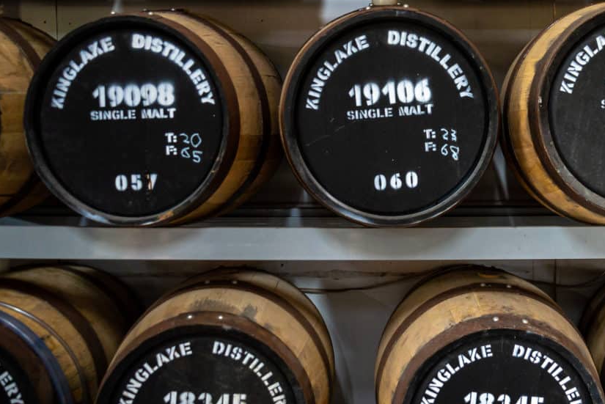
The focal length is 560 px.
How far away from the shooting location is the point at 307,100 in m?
1.27

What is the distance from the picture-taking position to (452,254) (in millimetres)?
1377

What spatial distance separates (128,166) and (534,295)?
1075 millimetres

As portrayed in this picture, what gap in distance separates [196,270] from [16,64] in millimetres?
878

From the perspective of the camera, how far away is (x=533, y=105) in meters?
1.19

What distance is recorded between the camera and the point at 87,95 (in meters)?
1.36

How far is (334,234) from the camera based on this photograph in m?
1.41

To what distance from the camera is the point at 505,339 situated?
128cm

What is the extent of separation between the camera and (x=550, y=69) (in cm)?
116

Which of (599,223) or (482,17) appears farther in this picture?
(482,17)

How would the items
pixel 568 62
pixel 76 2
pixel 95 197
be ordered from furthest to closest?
pixel 76 2
pixel 95 197
pixel 568 62

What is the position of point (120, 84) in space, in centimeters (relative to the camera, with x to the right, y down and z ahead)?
(-41, -27, 135)

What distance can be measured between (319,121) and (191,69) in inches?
12.6

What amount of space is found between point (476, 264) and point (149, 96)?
1.09 m

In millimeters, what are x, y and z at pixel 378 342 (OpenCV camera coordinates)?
(278, 495, 2060)

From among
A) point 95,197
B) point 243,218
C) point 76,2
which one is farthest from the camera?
point 76,2

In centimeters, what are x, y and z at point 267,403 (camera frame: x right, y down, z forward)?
(-7, 46, 140)

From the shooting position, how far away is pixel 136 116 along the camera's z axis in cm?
135

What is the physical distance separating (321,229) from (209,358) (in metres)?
0.39

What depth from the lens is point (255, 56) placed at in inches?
62.3

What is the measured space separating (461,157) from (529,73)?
263 millimetres
